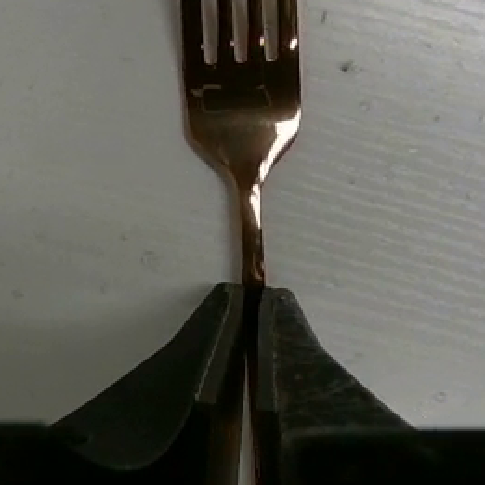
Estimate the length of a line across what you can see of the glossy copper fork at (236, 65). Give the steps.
Actual size ≈ 2.3 cm
Endpoints: (182, 67), (297, 64)
Apparent size = √((297 - 182)² + (67 - 64)²) = 115 px
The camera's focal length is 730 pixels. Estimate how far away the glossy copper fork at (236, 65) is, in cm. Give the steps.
Distance from the camera = focal length × actual size / apparent size = 730 × 2.3 / 115 = 14.6 cm
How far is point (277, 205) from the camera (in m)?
0.149
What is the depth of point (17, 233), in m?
0.144
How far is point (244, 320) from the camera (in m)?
0.146
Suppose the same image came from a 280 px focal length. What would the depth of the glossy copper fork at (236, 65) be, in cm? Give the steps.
Distance from the camera = focal length × actual size / apparent size = 280 × 2.3 / 115 = 5.6 cm
